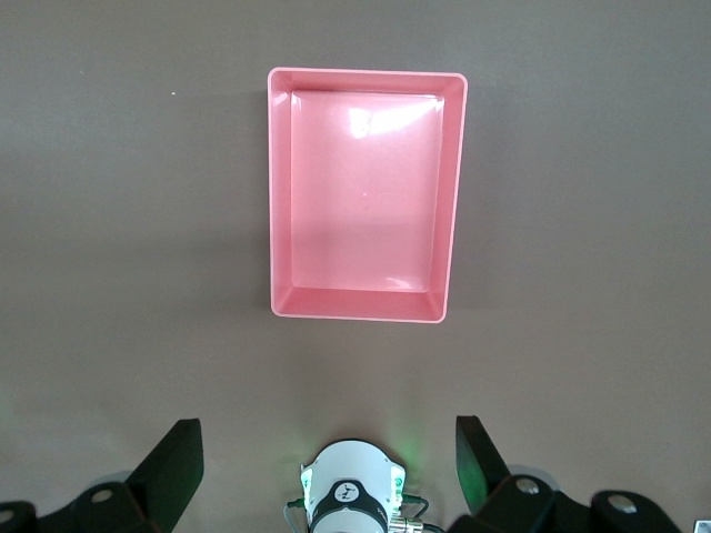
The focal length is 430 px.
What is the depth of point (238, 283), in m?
0.693
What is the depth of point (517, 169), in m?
0.629
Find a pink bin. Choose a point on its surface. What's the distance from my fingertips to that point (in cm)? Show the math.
Where the fingertips would meet: pixel (329, 424), depth ≈ 16.4 cm
Pink bin: pixel (367, 141), depth ≈ 62.5 cm
Forward = object depth - fingertip depth = 62.5 - 16.4 = 46.1 cm
Right of the fingertips ≈ 2.4 cm
Down from the fingertips ≈ -24.4 cm
Total distance = √(forward² + right² + down²) = √(46.1² + 2.4² + (-24.4)²) = 52.2 cm
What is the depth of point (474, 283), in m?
0.679
